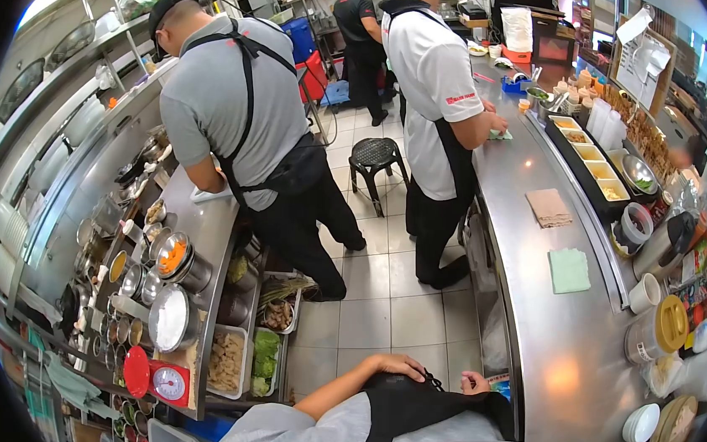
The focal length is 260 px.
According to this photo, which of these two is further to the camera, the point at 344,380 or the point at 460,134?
the point at 460,134

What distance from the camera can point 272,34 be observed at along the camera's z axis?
0.586m

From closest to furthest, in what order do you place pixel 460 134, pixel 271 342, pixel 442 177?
pixel 460 134 < pixel 442 177 < pixel 271 342

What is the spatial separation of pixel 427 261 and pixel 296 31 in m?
2.768

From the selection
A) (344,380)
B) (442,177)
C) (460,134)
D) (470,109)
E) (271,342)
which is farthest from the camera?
(271,342)

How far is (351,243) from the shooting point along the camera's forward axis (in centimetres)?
172.7

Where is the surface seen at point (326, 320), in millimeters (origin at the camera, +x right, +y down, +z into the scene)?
(-172, 610, 1502)

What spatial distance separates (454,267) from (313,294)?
84.2 cm

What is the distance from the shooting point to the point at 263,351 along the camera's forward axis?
1090mm

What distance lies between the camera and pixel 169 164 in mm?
2033

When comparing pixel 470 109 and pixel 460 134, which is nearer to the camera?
pixel 470 109

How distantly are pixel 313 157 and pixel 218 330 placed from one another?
0.843m

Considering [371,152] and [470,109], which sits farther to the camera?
[371,152]

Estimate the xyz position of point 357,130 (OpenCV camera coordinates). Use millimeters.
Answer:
(38, -1012, 2755)

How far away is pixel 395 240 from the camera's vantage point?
174.0 cm

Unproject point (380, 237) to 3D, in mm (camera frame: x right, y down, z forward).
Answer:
(186, 116, 1802)

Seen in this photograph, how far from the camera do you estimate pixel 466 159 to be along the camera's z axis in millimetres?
814

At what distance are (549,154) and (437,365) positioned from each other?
3.780 feet

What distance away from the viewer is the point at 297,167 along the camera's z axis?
2.699 ft

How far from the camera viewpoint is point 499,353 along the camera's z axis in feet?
3.107

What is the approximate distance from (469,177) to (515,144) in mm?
256

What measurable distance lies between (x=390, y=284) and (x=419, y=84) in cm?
124.6

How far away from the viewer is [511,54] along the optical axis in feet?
4.028
